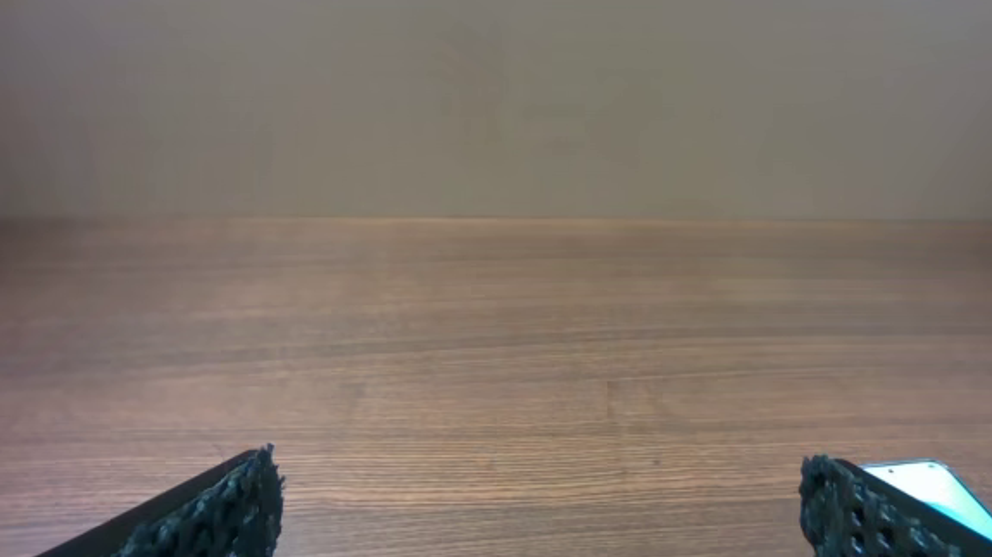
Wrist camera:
How far is the phone near 922,476 from the end of the gripper fingers?
a: 31.2 cm
b: 53.6 cm
a
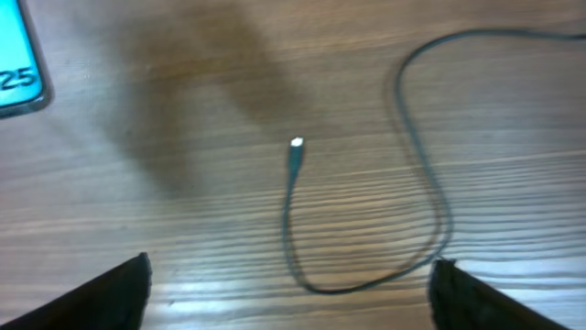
How far is the phone near 25,91 from the end of the gripper fingers?
a: 15.6 cm
b: 10.2 cm
c: 24.0 cm
d: 36.8 cm
d
